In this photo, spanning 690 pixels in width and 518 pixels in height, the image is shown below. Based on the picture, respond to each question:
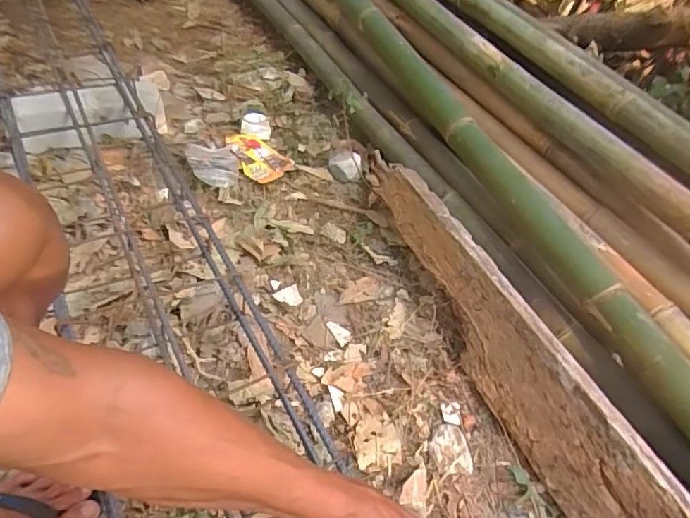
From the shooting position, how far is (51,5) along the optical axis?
4.342 feet

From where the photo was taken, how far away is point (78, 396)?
28.7 centimetres

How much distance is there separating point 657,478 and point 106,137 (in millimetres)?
1139

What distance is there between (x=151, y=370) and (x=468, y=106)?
3.097ft

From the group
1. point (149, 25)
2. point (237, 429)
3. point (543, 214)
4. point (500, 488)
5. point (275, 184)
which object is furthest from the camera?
point (149, 25)

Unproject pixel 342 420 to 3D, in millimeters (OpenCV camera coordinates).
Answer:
(-4, 259, 758)

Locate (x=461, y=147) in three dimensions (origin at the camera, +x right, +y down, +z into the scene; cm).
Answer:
(23.6, -22.5, 95.5)

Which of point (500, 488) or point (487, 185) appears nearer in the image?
point (500, 488)

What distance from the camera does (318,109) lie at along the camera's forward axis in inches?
48.49

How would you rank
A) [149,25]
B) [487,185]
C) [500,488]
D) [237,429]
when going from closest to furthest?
1. [237,429]
2. [500,488]
3. [487,185]
4. [149,25]

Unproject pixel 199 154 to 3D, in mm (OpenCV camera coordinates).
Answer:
(-320, -231, 1051)

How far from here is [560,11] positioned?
4.017ft

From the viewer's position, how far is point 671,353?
0.673 meters

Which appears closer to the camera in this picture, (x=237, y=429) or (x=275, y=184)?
(x=237, y=429)

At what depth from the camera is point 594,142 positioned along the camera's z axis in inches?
34.22

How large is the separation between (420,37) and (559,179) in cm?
49.1

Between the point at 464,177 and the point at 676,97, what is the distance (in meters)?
0.492

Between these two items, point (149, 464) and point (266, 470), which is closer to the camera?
point (149, 464)

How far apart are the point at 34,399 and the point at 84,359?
1.46 inches

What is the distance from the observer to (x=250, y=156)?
1.112 metres

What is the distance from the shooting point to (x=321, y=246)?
98.3cm

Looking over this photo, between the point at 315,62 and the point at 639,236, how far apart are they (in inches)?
33.80

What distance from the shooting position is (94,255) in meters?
0.884
